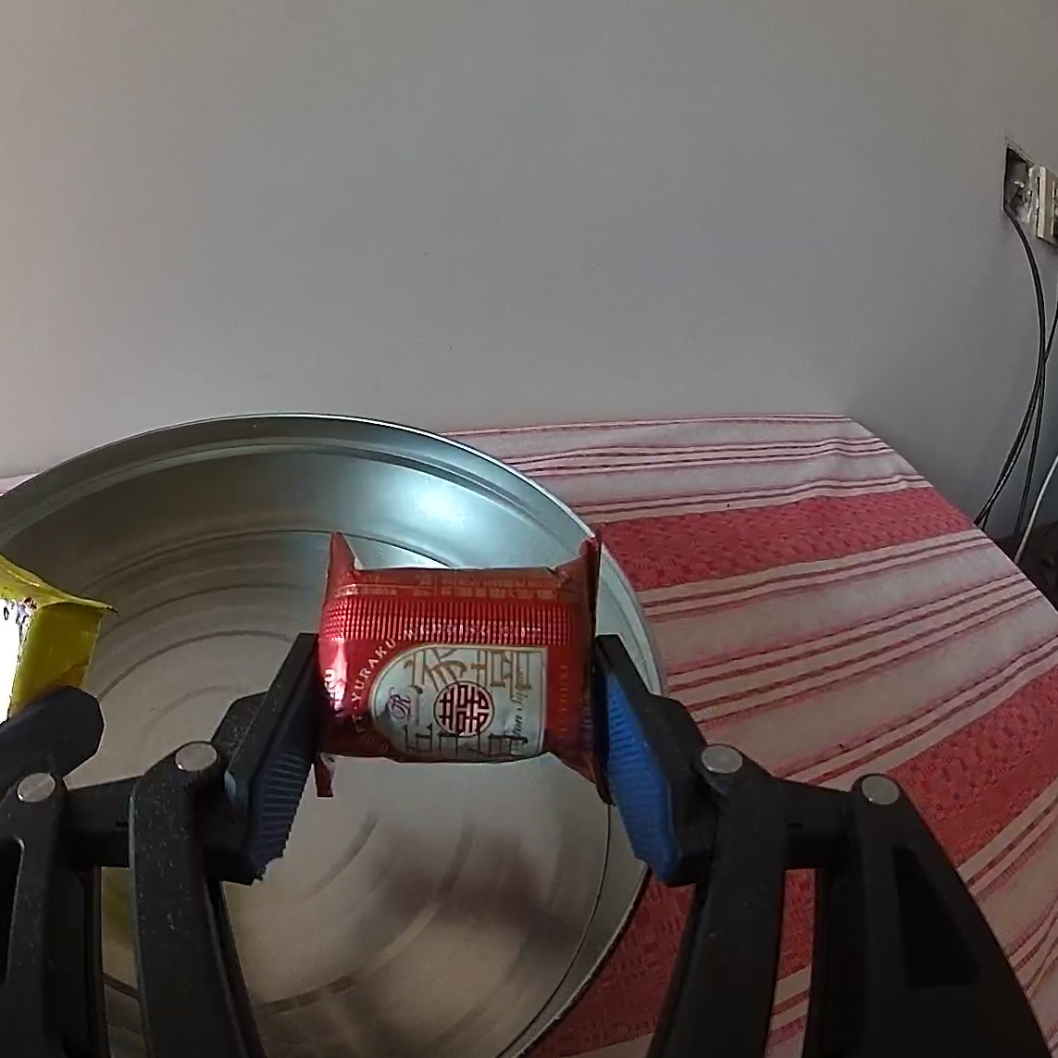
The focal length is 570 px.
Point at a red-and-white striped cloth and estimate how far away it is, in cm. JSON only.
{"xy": [841, 628], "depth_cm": 21.0}
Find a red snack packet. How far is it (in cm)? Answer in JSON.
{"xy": [435, 662], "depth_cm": 9.9}
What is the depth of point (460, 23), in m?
0.232
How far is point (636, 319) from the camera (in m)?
0.344
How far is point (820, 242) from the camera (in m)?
0.320
